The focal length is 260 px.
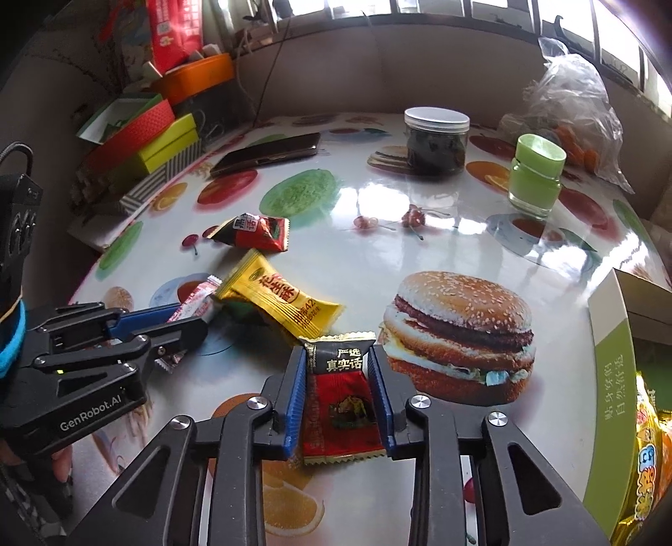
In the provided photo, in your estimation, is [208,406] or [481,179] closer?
[208,406]

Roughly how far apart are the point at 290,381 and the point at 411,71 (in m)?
0.536

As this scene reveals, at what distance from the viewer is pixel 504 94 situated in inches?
11.62

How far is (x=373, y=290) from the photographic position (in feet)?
0.519

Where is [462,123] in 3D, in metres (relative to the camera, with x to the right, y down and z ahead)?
(0.123, -0.158, 0.192)

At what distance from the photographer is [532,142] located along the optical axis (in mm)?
151

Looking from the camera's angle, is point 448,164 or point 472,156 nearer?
point 448,164

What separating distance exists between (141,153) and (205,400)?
449 millimetres

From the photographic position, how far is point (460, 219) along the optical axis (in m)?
0.188

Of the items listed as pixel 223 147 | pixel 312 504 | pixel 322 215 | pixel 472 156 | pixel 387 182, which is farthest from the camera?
pixel 223 147

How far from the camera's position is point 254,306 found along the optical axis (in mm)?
142

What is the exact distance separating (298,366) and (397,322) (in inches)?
2.56

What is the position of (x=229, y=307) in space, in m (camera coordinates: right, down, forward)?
(-0.070, 0.014, 0.160)

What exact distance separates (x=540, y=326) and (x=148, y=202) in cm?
51.5

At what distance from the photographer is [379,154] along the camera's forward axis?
28.0 centimetres

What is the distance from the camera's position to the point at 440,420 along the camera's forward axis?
0.217 feet

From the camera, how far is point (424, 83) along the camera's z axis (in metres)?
0.356

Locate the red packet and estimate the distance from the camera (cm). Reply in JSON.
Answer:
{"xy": [341, 397], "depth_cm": 10.5}
